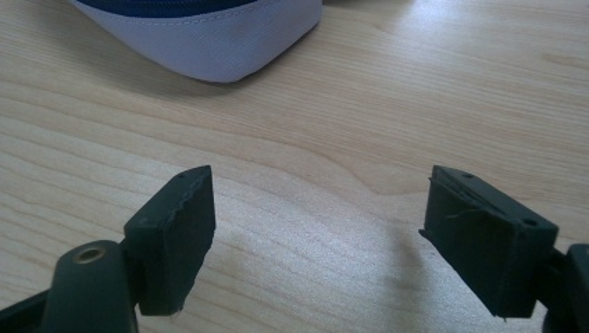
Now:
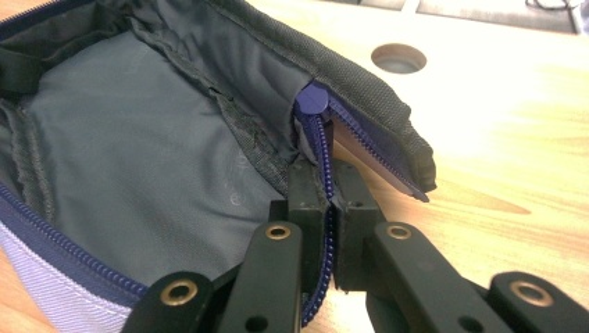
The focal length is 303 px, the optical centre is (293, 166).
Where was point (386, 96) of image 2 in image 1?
out of view
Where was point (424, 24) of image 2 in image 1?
out of view
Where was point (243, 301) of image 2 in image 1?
on the gripper
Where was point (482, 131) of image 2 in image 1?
out of view
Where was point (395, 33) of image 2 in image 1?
out of view
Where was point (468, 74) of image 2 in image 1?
out of view
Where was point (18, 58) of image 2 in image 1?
out of view
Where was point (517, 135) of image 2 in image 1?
out of view
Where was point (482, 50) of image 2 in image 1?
out of view
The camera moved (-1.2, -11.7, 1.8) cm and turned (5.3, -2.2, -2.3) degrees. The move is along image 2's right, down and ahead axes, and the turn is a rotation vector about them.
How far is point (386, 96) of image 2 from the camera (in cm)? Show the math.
Same point in image 1: out of view, so can't triangulate
Estimated depth ~ 10.1 cm
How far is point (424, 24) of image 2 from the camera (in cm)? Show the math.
Same point in image 1: out of view, so can't triangulate
Estimated depth ~ 31.1 cm
